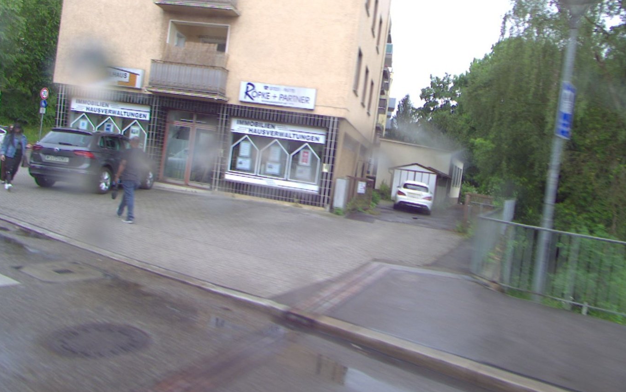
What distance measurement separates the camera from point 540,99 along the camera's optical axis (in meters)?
19.9

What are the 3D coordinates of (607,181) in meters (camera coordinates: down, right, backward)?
(-0.56, 11.80, -18.01)

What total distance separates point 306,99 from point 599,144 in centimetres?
1232

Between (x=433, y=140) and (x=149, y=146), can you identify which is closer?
(x=149, y=146)

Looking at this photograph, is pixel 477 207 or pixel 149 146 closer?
pixel 477 207

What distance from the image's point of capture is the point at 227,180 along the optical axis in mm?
15886

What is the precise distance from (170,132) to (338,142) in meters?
6.66

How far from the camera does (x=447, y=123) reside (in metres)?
52.8

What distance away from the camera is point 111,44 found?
16.4 meters

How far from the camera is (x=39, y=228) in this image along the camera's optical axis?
7.80 metres

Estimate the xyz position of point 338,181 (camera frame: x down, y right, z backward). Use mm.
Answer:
(-455, 852, -15022)

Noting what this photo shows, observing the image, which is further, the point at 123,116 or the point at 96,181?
the point at 123,116

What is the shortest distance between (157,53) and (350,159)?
8.30 metres

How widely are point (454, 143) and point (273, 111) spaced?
42.1 m

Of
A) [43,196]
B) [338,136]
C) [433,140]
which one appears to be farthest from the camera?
[433,140]

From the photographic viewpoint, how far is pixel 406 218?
17.7m

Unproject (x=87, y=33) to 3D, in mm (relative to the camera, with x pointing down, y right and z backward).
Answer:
(-5722, -8255, -16660)

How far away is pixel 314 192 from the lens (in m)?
15.3

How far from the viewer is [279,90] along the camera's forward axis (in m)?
15.0

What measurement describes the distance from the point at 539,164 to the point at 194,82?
18505mm

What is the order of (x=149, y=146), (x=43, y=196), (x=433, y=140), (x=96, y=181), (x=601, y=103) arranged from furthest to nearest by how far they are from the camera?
(x=433, y=140)
(x=601, y=103)
(x=149, y=146)
(x=96, y=181)
(x=43, y=196)

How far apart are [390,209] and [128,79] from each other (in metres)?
12.5

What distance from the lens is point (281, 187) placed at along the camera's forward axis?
15504mm
